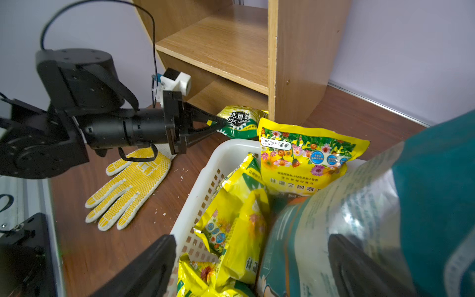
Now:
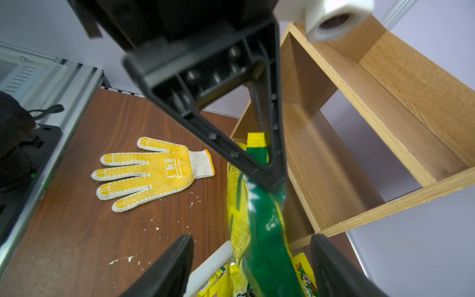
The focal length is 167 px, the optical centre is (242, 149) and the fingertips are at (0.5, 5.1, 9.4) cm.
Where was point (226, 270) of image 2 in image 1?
[218, 190]
